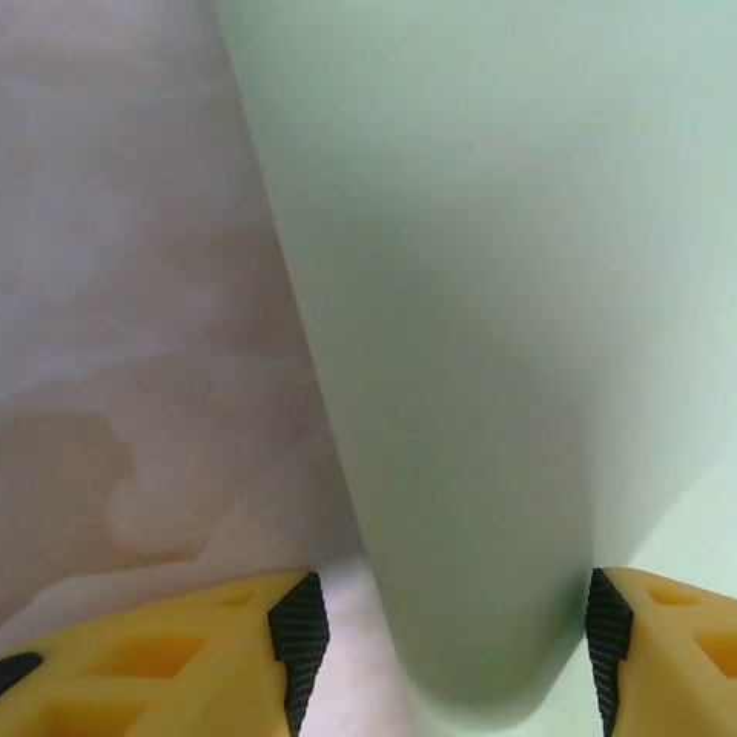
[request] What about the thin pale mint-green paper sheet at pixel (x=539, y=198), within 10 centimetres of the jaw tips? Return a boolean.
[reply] true
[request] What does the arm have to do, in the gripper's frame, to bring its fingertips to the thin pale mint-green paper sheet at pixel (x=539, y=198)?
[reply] right by 1.2 centimetres; up by 5.7 centimetres; forward by 1.7 centimetres
